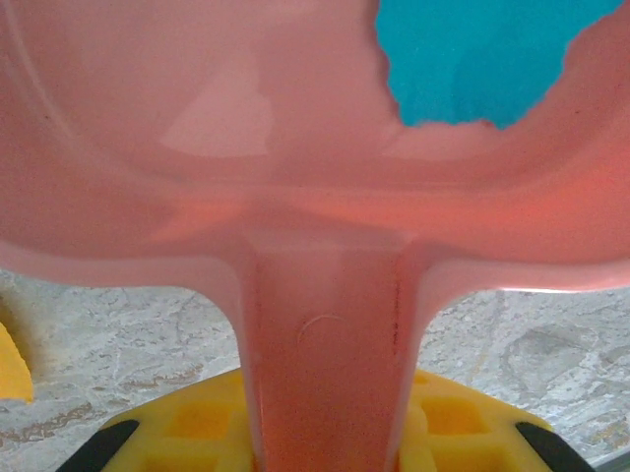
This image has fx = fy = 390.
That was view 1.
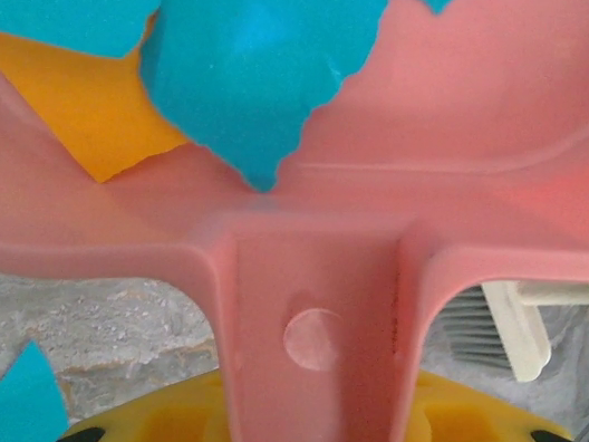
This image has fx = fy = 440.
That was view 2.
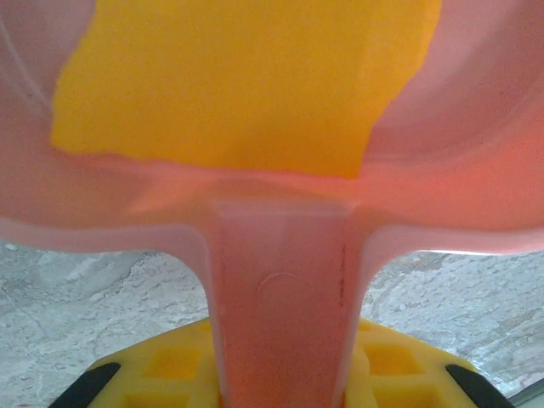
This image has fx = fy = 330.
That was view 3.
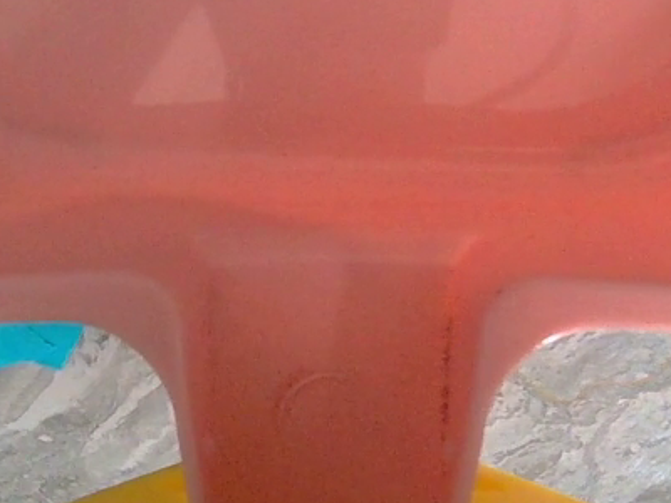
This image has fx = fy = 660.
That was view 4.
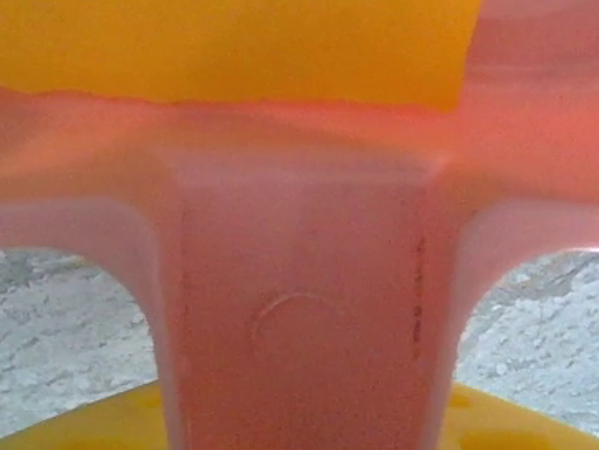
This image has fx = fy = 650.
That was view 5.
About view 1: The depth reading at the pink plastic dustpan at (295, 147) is 8.3 centimeters.
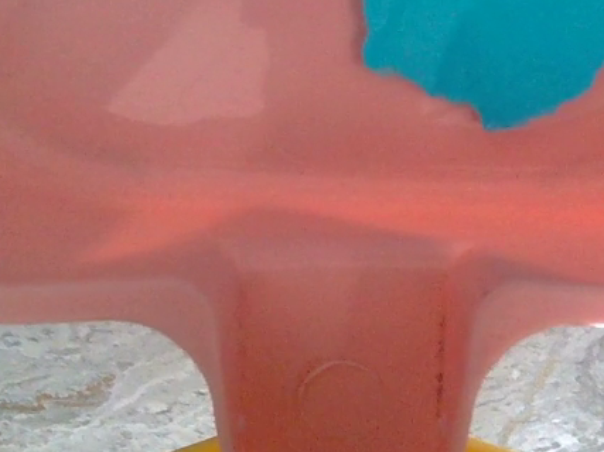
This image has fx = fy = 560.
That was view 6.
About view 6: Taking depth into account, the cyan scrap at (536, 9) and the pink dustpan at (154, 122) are 5.7 centimeters apart.
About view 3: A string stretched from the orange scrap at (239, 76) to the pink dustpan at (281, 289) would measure 4.8 centimeters.
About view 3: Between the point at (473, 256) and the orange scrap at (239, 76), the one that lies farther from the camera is the point at (473, 256).
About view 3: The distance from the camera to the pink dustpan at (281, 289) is 5.8 centimeters.
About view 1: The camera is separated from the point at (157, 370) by 14.6 centimeters.
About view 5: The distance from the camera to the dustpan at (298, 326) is 5.9 centimeters.
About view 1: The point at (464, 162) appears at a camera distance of 8.3 centimeters.
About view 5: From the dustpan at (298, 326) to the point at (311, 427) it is 1.1 centimeters.
